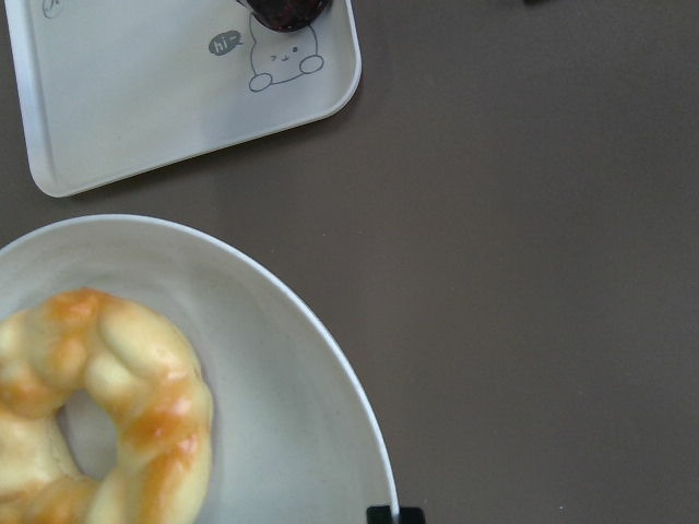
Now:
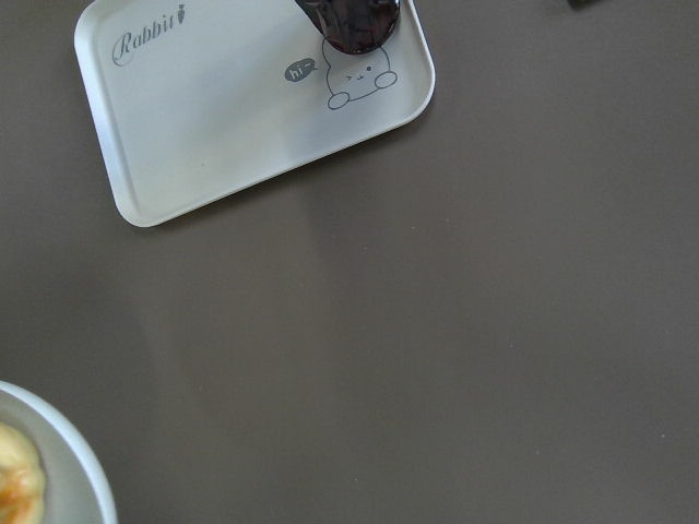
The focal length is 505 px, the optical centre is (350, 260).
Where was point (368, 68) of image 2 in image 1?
[295, 48]
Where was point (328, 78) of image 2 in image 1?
[252, 55]
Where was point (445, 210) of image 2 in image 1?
[358, 219]
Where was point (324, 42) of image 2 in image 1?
[252, 14]
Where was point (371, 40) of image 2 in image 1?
[299, 17]
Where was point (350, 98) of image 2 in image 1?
[272, 81]
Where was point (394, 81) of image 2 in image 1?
[320, 67]
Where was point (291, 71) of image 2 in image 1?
[215, 43]
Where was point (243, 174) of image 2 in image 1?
[157, 152]
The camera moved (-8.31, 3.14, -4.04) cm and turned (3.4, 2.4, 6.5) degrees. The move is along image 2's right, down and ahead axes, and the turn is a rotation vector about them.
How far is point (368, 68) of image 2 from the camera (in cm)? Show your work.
In image 1: (295, 48)
Lens distortion: small
With the camera's turn undone = (295, 48) rotated by (-3.4, -2.4, -6.5) degrees = (253, 90)
Parallax in x = 253 − 368 = -115 px
Pixels from centre = 253 − 350 = -97 px
Depth = (focal length × move right − pixels from centre × move ahead) / parallax = (505 × (-8.31) − (-97) × (-4.04)) / (-115) = (-4196.55 − 391.88) / (-115) = -4588.43 / (-115) = 39.9 cm
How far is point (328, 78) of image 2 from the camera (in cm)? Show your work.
In image 1: (252, 55)
Lens distortion: small
With the camera's turn undone = (252, 55) rotated by (-3.4, -2.4, -6.5) degrees = (211, 101)
Parallax in x = 211 − 328 = -117 px
Pixels from centre = 211 − 350 = -139 px
Depth = (focal length × move right − pixels from centre × move ahead) / parallax = (505 × (-8.31) − (-139) × (-4.04)) / (-117) = (-4196.55 − 561.56) / (-117) = -4758.11 / (-117) = 40.7 cm
